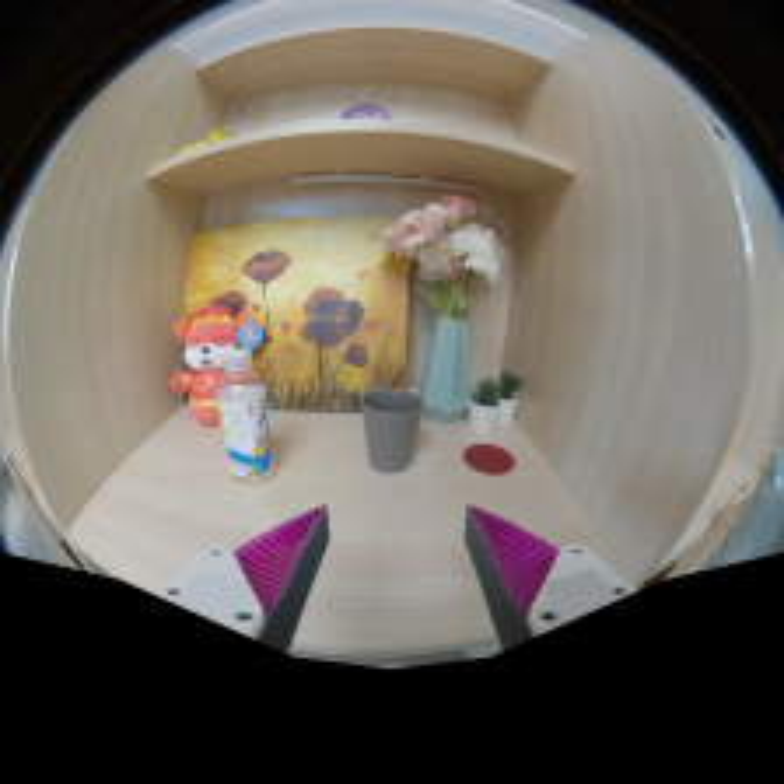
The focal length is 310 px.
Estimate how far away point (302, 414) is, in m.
0.601
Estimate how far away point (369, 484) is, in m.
0.412
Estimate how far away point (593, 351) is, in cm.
36.5
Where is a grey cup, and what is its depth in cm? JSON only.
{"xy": [390, 428], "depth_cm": 39.9}
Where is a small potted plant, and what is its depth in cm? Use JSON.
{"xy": [498, 397], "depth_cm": 55.5}
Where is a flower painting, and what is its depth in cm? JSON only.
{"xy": [309, 323], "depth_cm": 57.4}
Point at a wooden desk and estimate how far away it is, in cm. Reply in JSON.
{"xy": [369, 526], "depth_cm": 33.7}
